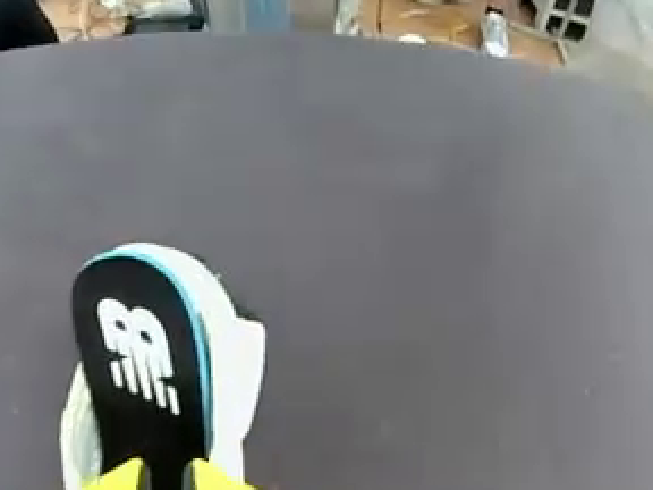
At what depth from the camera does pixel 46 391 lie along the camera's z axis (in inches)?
10.53

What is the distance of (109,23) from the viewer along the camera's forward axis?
5.197 feet

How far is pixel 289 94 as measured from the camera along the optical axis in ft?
1.331

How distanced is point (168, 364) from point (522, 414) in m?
0.238

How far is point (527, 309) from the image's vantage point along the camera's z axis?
1.089 ft

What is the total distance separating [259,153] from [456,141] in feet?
0.554

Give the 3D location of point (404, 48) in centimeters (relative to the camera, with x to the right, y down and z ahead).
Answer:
(8.9, -19.1, 44.9)

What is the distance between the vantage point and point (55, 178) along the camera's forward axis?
347 millimetres

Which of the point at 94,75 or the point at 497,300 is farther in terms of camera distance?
the point at 94,75

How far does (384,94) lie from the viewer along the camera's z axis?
0.415m

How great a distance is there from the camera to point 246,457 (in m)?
0.267

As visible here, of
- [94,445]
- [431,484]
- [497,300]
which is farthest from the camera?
[497,300]

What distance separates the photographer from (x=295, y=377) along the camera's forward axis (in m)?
0.293

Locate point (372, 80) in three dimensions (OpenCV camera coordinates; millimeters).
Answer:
(49, -147, 422)

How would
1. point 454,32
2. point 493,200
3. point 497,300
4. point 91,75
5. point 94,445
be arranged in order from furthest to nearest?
point 454,32 → point 91,75 → point 493,200 → point 497,300 → point 94,445

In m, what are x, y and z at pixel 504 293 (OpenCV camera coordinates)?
(0.133, 0.032, 0.336)

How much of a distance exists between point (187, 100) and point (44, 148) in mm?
134

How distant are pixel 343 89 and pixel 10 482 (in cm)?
40.6

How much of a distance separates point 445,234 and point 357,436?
0.158 metres

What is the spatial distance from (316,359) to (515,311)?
0.152 metres

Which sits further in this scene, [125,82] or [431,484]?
[125,82]

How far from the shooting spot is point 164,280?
0.184 metres

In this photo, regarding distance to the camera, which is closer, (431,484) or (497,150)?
(431,484)
